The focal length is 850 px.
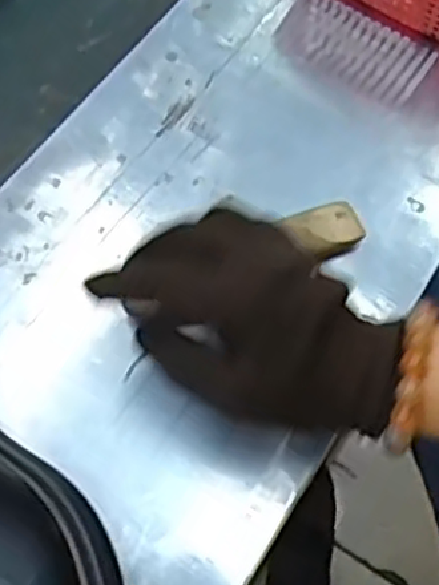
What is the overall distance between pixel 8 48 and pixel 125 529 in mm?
310

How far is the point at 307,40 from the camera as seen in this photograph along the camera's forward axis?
0.528 m

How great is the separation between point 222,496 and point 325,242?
0.140 metres

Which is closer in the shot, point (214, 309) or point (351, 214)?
point (214, 309)

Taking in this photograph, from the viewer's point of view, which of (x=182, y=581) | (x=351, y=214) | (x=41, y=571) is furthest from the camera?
(x=351, y=214)

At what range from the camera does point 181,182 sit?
0.486 m

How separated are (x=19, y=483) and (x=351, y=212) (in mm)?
224

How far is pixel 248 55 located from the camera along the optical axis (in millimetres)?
518

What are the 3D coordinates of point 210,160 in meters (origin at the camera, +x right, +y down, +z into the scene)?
(-0.005, -0.077, 0.487)

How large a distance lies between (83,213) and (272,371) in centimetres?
17.1

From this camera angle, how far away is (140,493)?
0.423 m

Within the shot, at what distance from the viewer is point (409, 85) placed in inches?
20.24

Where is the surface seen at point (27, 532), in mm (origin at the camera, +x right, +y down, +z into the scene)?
(-73, 91, 340)

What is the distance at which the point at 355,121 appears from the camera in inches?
19.67

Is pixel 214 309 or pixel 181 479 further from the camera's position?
pixel 181 479

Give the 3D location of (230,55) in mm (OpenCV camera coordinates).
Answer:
(7, -147, 518)

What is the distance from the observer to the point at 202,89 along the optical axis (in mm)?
505

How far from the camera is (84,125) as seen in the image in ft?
1.623

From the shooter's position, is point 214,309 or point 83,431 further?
point 83,431

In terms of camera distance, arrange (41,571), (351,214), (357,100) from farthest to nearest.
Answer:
(357,100), (351,214), (41,571)

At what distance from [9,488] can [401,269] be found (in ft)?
0.789

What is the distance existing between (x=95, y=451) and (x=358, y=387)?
14.0 centimetres

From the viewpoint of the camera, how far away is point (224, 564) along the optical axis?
0.411 metres
